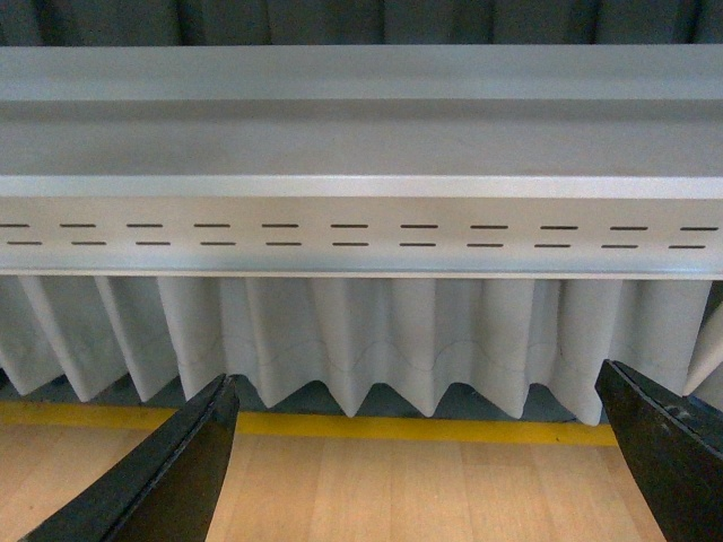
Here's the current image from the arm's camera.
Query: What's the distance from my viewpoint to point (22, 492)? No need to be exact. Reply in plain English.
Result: Around 70 centimeters.
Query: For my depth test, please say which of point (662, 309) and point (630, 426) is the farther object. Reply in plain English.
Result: The farther one is point (662, 309).
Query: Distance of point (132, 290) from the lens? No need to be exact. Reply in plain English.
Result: 79 centimeters or so.
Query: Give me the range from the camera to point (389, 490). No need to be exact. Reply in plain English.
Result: It's about 70 centimeters away.
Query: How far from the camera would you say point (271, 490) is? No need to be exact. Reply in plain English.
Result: Estimated at 70 centimeters.
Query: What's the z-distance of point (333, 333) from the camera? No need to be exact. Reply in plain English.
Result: 70 centimeters or so.
